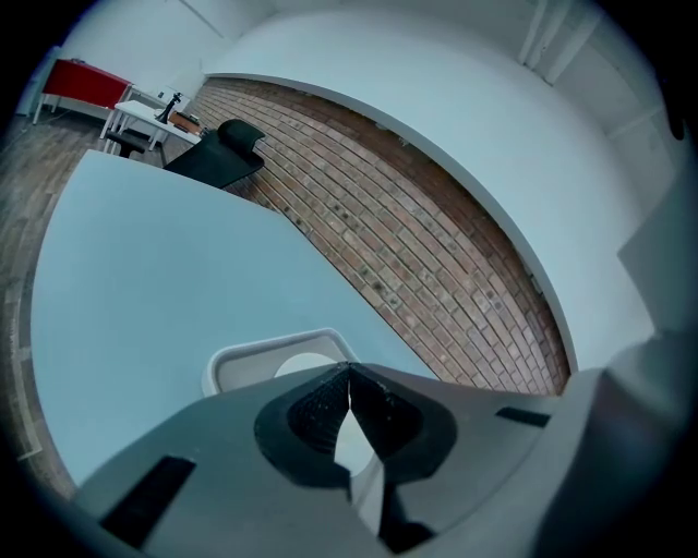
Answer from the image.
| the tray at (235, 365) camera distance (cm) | 13.5 |
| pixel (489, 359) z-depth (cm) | 66.1 |
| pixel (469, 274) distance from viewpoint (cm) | 66.4 |
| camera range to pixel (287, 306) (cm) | 31.5 |
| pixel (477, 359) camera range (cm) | 67.6 |
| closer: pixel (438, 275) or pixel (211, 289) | pixel (211, 289) |
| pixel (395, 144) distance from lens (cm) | 68.1 |
